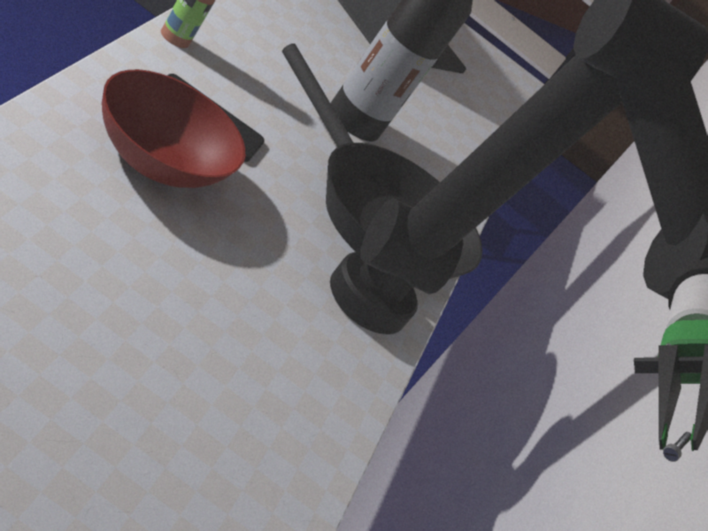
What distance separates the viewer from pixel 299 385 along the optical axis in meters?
1.185

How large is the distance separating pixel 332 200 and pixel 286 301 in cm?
19.7

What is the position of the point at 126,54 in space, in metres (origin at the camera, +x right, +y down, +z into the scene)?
(-0.290, -0.268, 1.453)

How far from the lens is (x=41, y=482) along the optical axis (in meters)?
0.923

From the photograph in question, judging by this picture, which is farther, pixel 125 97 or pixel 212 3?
pixel 212 3

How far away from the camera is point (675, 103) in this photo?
998 millimetres

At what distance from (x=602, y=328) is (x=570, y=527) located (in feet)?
1.449

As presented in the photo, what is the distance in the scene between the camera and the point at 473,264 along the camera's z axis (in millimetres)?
1481

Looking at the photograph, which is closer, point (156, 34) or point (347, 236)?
point (347, 236)

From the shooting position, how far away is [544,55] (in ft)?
10.187

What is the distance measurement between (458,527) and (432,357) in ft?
4.966

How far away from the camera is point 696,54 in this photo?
1.007 m

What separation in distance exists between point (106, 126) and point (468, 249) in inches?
20.50

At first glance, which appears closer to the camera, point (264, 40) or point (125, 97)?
point (125, 97)

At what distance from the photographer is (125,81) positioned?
132.1cm

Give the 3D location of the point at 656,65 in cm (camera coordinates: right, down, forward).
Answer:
(26.5, -17.6, 100.1)

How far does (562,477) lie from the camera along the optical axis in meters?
1.257

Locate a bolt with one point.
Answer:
(675,449)
